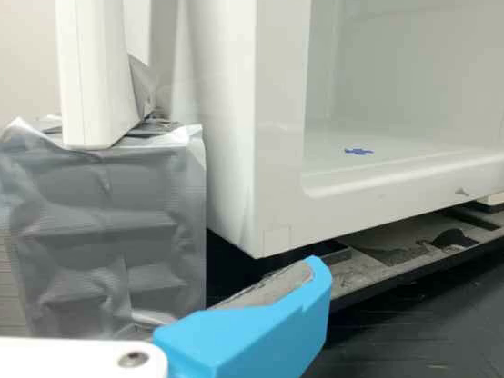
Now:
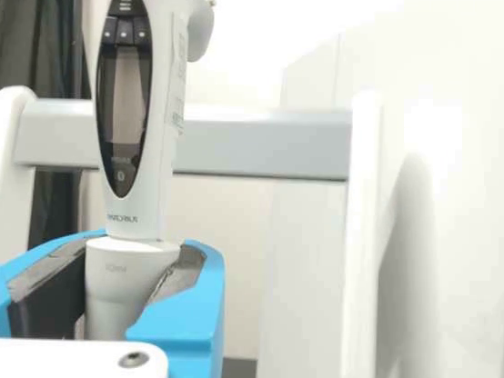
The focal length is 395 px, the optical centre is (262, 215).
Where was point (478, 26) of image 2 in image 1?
out of view
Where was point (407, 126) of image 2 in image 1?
out of view
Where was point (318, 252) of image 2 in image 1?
out of view
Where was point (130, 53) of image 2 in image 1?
out of view
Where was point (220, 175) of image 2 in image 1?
out of view
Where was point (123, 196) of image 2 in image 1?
out of view
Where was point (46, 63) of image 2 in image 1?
out of view
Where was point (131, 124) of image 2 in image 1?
out of view
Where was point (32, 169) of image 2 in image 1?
out of view
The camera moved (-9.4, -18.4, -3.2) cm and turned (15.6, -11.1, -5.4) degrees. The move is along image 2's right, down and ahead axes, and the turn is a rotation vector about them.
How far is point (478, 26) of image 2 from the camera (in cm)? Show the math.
Same point in image 1: out of view, so can't triangulate
Estimated depth ≈ 24.5 cm
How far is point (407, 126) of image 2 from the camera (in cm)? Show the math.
Same point in image 1: out of view, so can't triangulate
Estimated depth ≈ 30.1 cm
